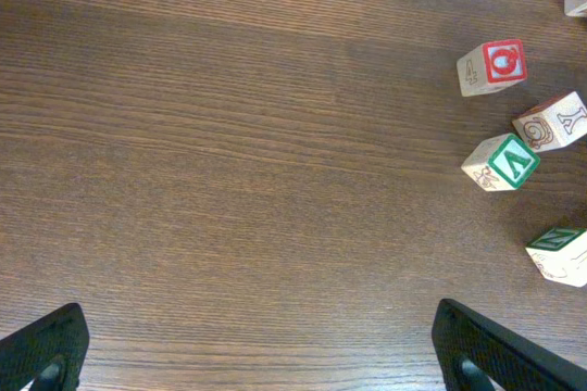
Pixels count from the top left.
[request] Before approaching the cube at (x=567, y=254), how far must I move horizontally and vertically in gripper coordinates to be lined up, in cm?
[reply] right 21.6 cm and down 7.4 cm
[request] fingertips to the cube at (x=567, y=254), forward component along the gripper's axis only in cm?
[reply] around 13.4 cm
